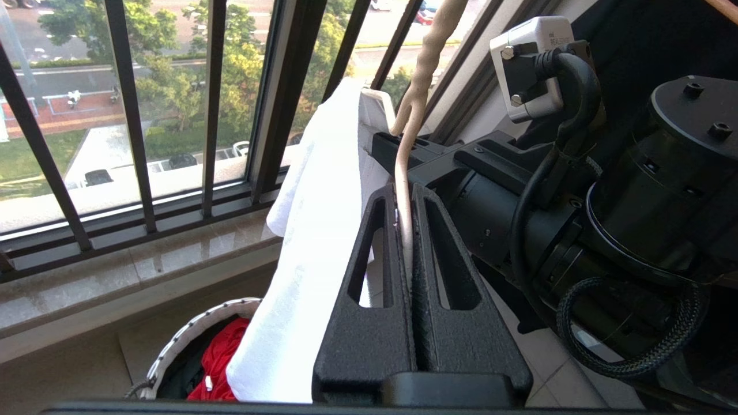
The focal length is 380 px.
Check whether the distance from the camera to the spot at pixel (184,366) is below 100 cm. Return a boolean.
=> true
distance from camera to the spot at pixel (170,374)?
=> about 60.6 cm
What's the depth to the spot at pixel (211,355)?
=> about 61.4 cm
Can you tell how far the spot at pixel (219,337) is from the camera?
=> about 63.4 cm
